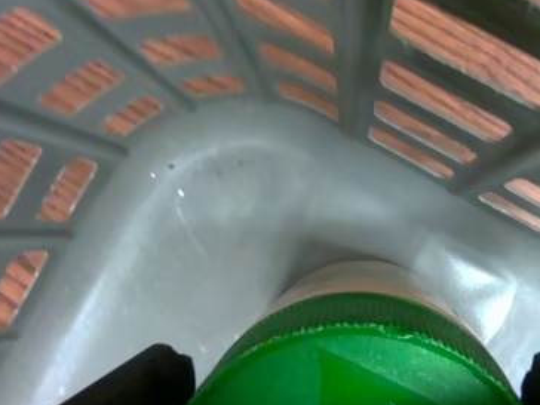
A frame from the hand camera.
| excess range of the spot at column 125, row 104 relative to the spot at column 106, row 399 | 6.3 centimeters |
| the spot at column 125, row 104 / the spot at column 226, row 128 distance | 3.3 centimeters |
| measured distance the spot at column 181, row 263 to the spot at column 106, row 399 | 9.4 centimeters |
